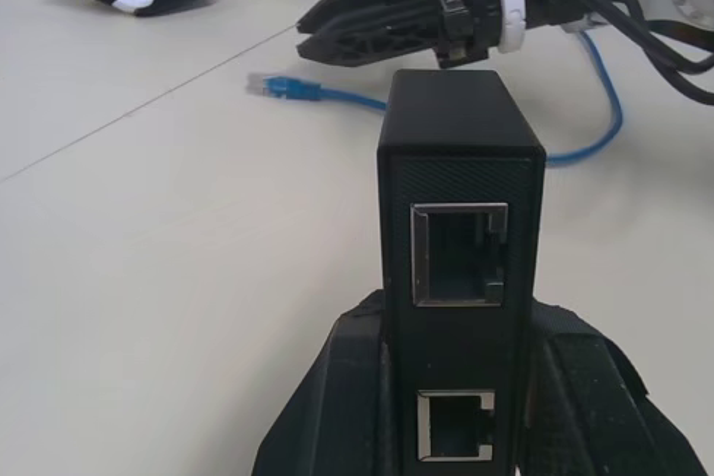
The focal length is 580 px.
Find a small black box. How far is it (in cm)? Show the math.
Location: (459, 156)
Opposite edges: (384, 281), (533, 281)
Apparent size = 533 - 384 = 149 px
Physical size ≈ 2.0 cm
Distance from the camera = focal length * physical size / apparent size = 580 * 2.0 / 149 = 7.8 cm
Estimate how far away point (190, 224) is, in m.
0.24
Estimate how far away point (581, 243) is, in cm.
28.9
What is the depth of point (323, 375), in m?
0.07
